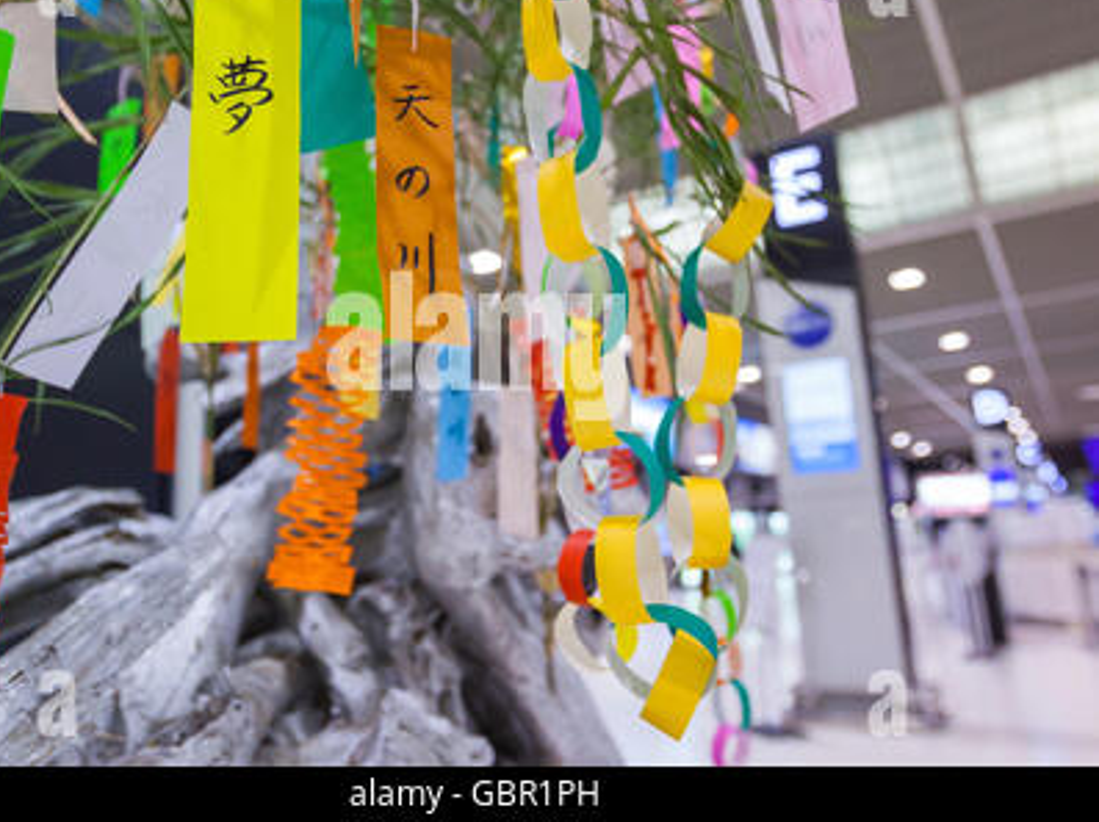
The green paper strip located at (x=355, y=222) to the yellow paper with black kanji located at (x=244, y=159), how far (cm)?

Straight line: 24.6 cm.

